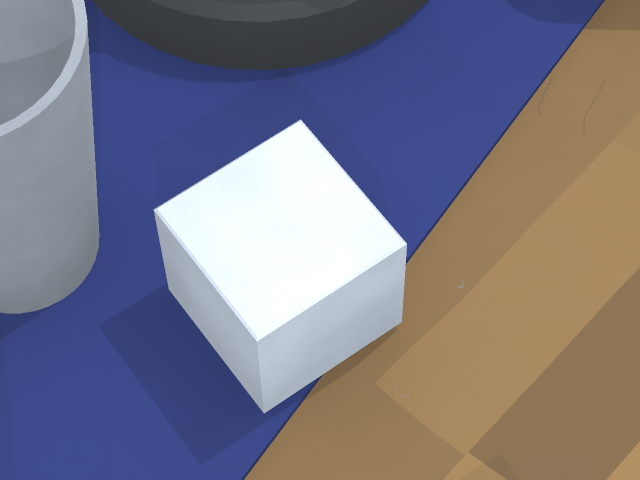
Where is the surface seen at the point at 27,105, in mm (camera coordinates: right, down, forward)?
(-88, -41, 523)

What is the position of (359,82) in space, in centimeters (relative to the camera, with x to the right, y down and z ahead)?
(1.3, -5.2, 57.5)

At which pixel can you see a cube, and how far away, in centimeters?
(282, 264), 48.4 centimeters

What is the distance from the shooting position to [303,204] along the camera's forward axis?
49.3 centimetres

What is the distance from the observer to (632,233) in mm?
549

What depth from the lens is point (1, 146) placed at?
1.433 ft

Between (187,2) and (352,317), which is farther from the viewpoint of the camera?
(187,2)

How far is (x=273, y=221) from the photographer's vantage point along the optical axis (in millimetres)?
490

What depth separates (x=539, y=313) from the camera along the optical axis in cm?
53.6

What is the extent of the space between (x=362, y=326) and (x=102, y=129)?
0.12 metres

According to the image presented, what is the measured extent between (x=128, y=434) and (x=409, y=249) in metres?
0.10

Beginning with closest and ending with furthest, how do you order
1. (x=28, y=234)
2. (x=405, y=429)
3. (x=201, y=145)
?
(x=28, y=234) < (x=405, y=429) < (x=201, y=145)

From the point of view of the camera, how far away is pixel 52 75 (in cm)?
50.3

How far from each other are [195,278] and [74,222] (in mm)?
39

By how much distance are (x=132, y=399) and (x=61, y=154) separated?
9.2cm

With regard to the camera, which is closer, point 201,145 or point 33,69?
point 33,69

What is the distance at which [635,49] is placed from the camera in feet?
1.91

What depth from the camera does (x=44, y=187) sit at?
46.9 cm
